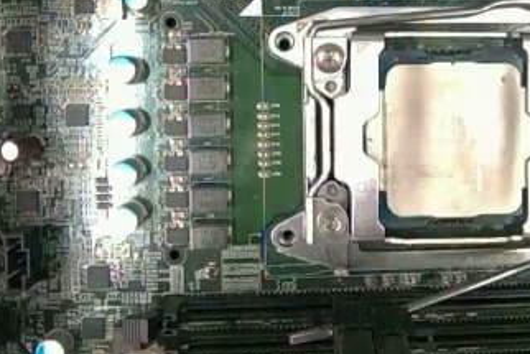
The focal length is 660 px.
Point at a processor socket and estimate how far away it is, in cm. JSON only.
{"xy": [448, 129], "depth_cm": 18.5}
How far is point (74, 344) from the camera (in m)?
0.186
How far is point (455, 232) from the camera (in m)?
0.187
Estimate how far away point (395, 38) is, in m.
0.187
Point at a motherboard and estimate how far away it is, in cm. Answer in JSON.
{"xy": [269, 76], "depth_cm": 18.9}
